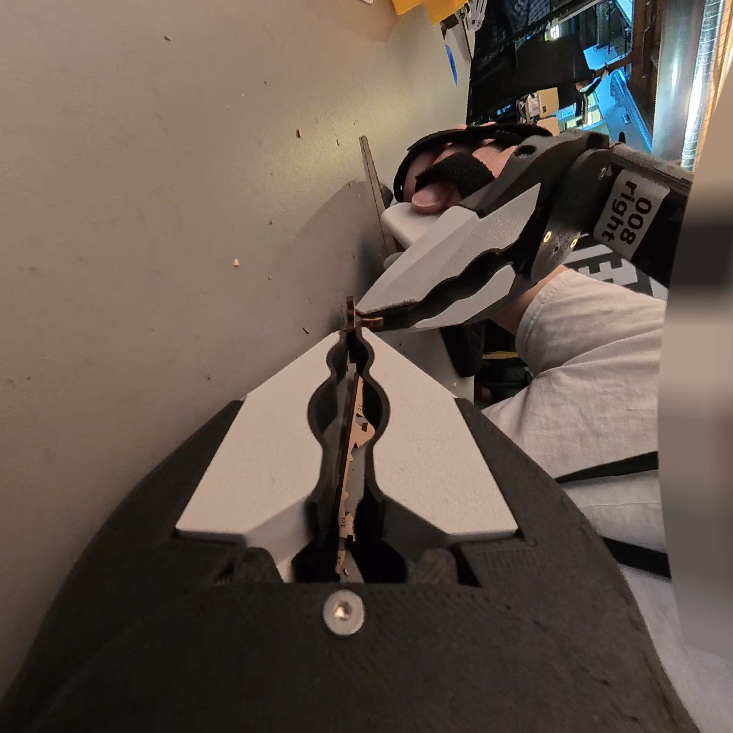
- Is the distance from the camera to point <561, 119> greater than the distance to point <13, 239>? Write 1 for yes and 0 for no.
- 1
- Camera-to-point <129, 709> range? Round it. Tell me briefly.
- Roughly 4 cm.
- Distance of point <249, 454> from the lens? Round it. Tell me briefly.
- It's about 8 cm away.
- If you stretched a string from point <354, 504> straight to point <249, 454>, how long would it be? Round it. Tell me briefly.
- About 9 cm apart.
